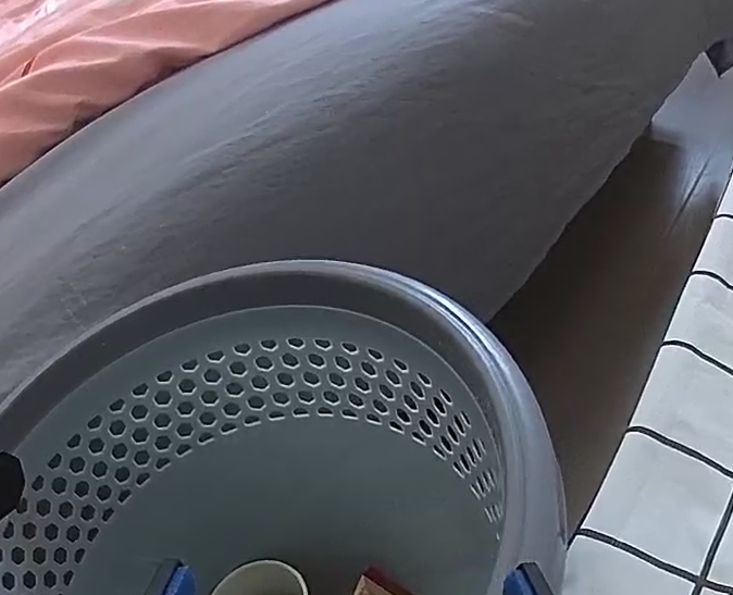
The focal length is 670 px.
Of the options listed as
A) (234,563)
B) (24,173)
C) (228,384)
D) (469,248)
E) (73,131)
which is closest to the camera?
(228,384)

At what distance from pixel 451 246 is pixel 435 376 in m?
0.289

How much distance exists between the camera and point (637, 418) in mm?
202

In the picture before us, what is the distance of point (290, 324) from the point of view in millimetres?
309

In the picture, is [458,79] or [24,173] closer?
[24,173]

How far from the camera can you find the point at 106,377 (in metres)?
0.314

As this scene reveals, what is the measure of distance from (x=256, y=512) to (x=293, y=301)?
152 millimetres

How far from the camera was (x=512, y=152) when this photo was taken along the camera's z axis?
1.899 feet

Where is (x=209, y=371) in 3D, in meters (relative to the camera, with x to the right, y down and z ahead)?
(-0.080, 0.037, 0.332)

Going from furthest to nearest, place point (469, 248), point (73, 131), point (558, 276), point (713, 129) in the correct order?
point (713, 129)
point (558, 276)
point (469, 248)
point (73, 131)

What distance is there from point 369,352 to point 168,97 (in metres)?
0.294

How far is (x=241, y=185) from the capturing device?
1.342 feet

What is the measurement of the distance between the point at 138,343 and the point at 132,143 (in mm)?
185

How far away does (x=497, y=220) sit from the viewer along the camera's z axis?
58.4 centimetres

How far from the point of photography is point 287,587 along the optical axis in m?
0.390

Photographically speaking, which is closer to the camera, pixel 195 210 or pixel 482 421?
pixel 482 421

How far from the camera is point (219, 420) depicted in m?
0.348

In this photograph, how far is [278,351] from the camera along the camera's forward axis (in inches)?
12.70

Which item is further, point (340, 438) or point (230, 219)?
point (230, 219)

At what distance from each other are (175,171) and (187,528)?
21.8 centimetres

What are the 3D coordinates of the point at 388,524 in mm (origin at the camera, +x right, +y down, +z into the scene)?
(14, 133, 376)

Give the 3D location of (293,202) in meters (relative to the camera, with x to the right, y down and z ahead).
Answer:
(-0.047, -0.061, 0.426)

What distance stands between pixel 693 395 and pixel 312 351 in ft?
0.579
